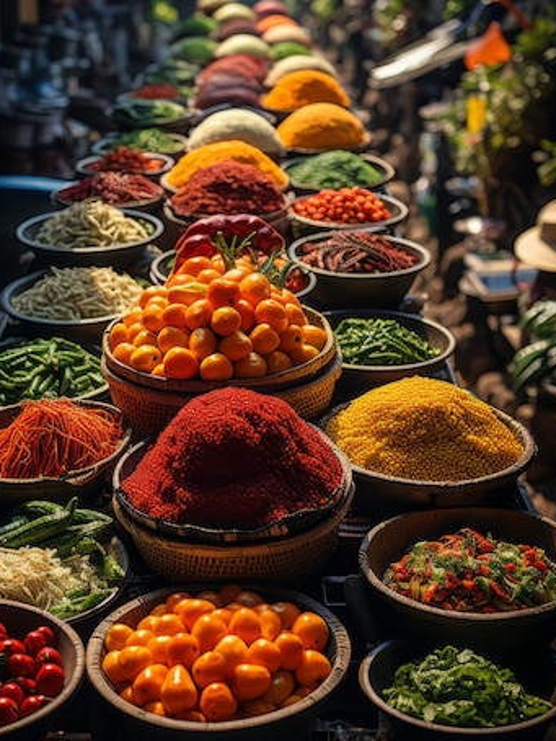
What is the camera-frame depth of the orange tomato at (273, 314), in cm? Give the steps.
Edge pixels: (274, 299), (274, 330)
True size across the line of sight ≈ 10.9 cm
Size in pixels = 330 − 299 = 31 px
Focal length ≈ 1000 px
Distance = focal length × true size / size in pixels = 1000 × 10.9 / 31 = 351.6 cm
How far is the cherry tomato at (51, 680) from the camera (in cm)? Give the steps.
Edge pixels: (49, 662), (49, 698)
True size across the line of sight ≈ 9.1 cm
Size in pixels = 698 − 662 = 36 px
Distance = focal length × true size / size in pixels = 1000 × 9.1 / 36 = 252.8 cm
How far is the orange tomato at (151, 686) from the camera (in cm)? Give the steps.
Edge pixels: (155, 663), (142, 708)
True size across the line of sight ≈ 11.8 cm
Size in pixels = √((155 − 142)² + (708 − 663)²) = 47 px
Distance = focal length × true size / size in pixels = 1000 × 11.8 / 47 = 251.1 cm
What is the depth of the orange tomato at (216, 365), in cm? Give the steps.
Edge pixels: (199, 368), (233, 368)
True size across the line of sight ≈ 11.5 cm
Size in pixels = 233 − 199 = 34 px
Distance = focal length × true size / size in pixels = 1000 × 11.5 / 34 = 338.2 cm
